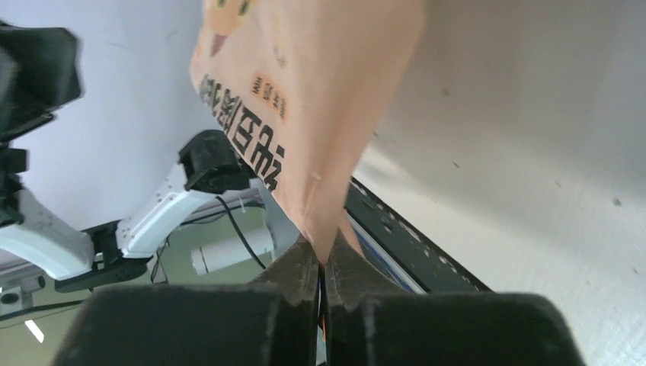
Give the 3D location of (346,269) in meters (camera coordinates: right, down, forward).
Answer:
(0.005, 0.022, 0.086)

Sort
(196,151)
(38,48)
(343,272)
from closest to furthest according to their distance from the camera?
1. (343,272)
2. (38,48)
3. (196,151)

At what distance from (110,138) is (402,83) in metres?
0.684

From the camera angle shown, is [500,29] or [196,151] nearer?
[500,29]

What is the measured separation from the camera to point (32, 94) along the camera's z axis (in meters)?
0.260

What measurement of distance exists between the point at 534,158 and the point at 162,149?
0.756 metres

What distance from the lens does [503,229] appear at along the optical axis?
18.3 centimetres

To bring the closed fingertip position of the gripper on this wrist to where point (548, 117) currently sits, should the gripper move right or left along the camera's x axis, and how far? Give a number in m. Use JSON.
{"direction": "right", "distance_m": 0.100}

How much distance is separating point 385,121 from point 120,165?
2.220ft

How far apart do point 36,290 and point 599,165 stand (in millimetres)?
995

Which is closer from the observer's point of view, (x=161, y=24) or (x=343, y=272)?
(x=343, y=272)

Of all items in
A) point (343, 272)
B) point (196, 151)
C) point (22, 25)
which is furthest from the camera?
point (22, 25)

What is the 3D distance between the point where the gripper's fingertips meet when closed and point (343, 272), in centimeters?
6.6

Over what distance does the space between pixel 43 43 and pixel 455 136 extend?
29.1 centimetres

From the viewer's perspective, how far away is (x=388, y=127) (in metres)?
0.259

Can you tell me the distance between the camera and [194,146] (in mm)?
458

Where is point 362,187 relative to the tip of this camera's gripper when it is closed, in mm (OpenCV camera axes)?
(39, -13, 178)

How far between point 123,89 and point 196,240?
38.7cm

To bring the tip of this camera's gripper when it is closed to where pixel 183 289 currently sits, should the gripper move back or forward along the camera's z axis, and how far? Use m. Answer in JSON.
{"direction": "back", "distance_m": 0.116}

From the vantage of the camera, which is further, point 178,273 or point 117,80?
point 178,273

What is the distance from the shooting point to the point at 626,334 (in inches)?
5.45

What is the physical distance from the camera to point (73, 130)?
65.0 cm

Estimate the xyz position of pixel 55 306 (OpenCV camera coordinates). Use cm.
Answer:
(-60.7, 27.6, 73.0)

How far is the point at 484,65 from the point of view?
6.52 inches

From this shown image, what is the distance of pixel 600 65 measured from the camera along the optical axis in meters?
0.121

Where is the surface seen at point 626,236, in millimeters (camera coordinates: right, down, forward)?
(119, 21, 128)

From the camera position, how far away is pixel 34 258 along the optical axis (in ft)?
1.456
